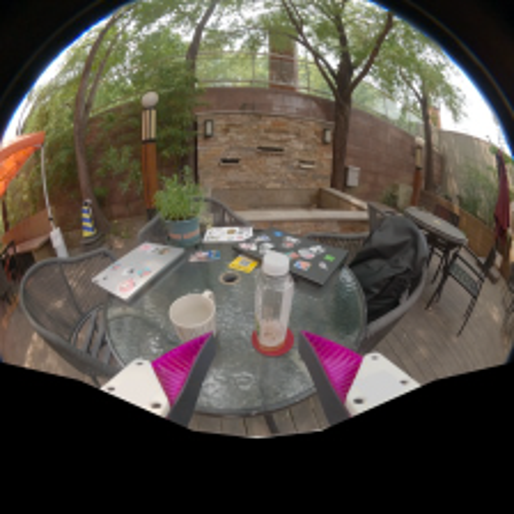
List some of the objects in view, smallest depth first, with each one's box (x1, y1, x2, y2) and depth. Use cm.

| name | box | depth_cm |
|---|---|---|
| clear plastic bottle | [255, 250, 294, 349] | 30.0 |
| red coaster | [252, 328, 294, 356] | 37.6 |
| white mug | [170, 289, 216, 342] | 39.1 |
| silver laptop | [92, 243, 184, 301] | 55.6 |
| black backpack | [349, 216, 429, 324] | 62.0 |
| yellow sticker | [229, 255, 259, 273] | 66.0 |
| potted green plant | [154, 168, 204, 248] | 68.1 |
| black metal chair | [138, 197, 250, 243] | 129.2 |

